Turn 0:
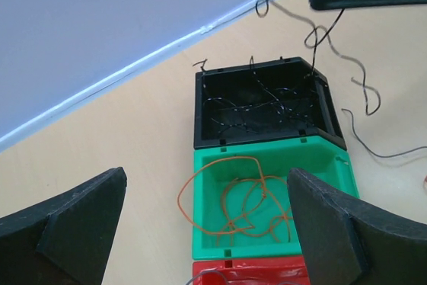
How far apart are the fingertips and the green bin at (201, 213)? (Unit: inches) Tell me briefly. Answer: 6.2 inches in a straight line.
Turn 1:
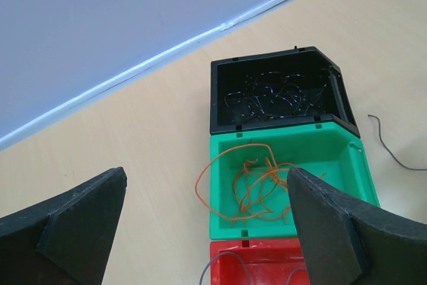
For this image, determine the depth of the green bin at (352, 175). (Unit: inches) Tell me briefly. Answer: About 13.1 inches.
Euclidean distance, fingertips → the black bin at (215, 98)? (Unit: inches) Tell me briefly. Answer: Looks like 9.2 inches.
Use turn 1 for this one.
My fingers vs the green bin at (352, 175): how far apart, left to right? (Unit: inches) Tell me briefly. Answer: Around 6.2 inches right.
